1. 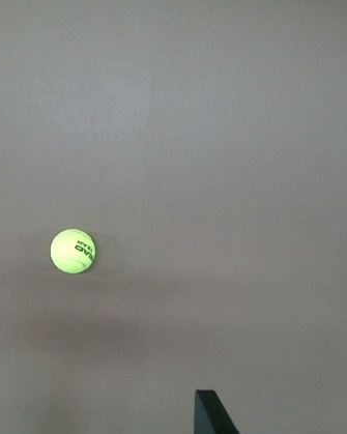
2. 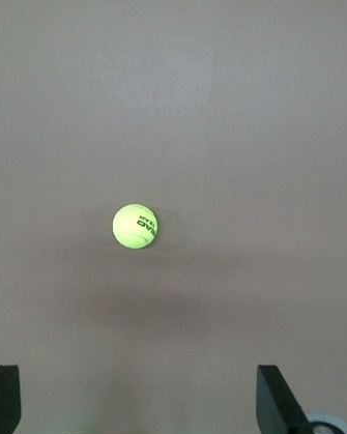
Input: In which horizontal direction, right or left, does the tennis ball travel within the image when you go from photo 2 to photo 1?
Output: left
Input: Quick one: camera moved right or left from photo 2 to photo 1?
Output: right
